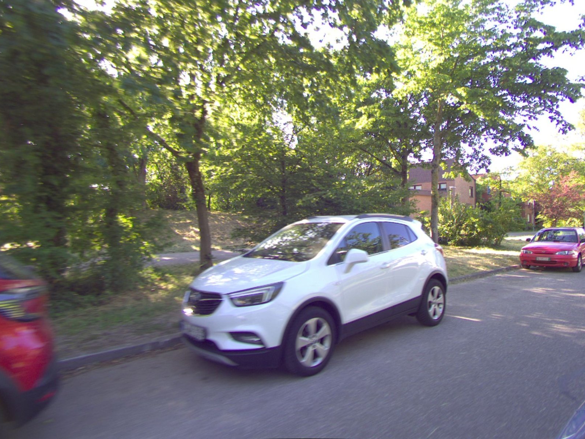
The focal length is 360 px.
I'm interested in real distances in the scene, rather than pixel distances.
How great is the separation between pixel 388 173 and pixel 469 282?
21.2 meters

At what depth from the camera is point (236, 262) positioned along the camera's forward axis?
4.36 meters

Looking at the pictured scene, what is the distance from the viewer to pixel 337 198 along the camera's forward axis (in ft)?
36.3

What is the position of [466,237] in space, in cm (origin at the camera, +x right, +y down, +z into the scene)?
(918, 90, 1873)

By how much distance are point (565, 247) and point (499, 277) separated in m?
3.01

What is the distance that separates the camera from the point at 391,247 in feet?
15.7

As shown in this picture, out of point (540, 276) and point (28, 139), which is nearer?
point (28, 139)

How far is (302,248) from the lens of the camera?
14.2 feet

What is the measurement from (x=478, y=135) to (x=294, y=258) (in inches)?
625

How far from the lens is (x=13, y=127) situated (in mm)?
6215

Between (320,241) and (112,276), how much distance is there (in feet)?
14.7

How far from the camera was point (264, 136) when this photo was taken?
40.2 ft

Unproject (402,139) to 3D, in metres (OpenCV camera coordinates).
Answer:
(5.25, -3.66, 17.01)

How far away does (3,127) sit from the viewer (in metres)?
6.09

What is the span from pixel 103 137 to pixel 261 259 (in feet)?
15.0

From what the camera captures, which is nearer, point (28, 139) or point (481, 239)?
point (28, 139)

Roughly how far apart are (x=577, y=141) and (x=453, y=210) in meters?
33.2

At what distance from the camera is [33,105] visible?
5.50 meters

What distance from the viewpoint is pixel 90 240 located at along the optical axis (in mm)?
7905

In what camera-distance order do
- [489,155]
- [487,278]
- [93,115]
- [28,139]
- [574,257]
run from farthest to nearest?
[489,155] > [574,257] > [487,278] > [93,115] > [28,139]

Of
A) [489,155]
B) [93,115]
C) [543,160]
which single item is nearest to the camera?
[93,115]

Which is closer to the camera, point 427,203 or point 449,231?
point 449,231

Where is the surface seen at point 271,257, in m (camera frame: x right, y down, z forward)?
(-0.25, 0.45, 4.45)
